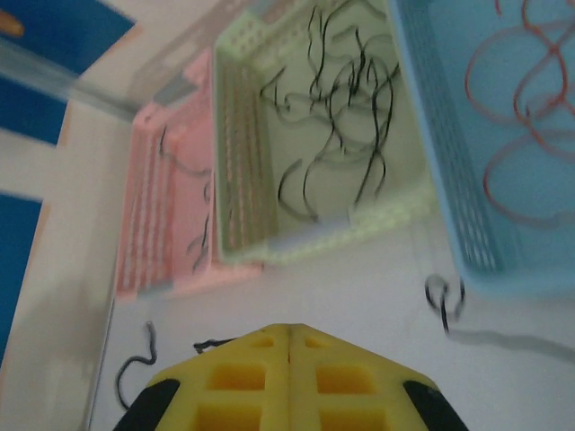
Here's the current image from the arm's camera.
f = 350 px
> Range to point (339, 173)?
35.9 centimeters
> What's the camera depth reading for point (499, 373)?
23.6 centimeters
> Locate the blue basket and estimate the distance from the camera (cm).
(440, 162), 21.6 centimeters
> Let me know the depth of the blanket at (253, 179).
This photo doesn't show any blanket.
